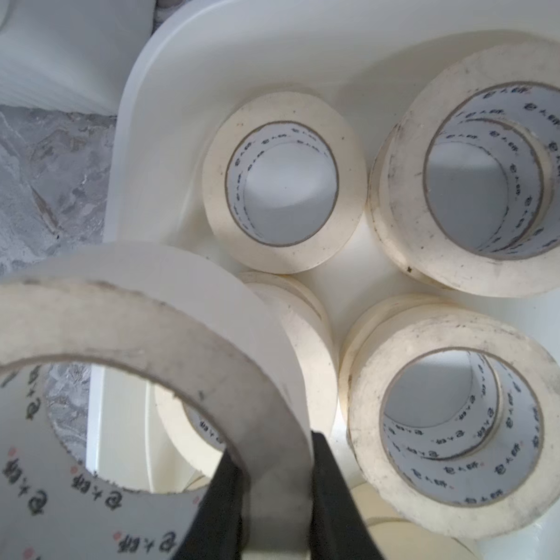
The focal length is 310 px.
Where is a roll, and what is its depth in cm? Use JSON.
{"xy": [283, 181], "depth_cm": 25.8}
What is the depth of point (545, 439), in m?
0.162
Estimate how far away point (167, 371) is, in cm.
6.4
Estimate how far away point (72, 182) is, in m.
0.295
